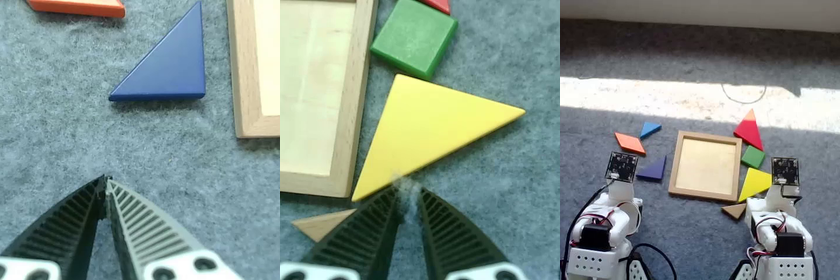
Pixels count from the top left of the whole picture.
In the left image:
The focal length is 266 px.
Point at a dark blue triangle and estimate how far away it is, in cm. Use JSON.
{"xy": [169, 67], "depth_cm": 12.9}
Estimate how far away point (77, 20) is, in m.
0.144
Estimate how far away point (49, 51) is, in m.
0.144
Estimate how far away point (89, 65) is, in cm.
14.2
